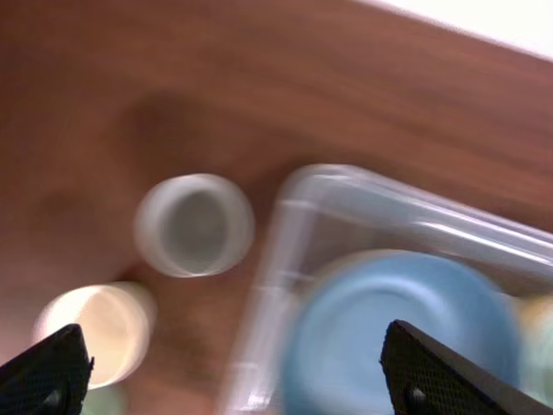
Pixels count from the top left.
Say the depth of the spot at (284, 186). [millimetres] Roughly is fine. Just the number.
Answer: 382
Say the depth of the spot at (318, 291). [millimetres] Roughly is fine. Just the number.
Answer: 342
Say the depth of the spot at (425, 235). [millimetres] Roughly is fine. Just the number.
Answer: 393
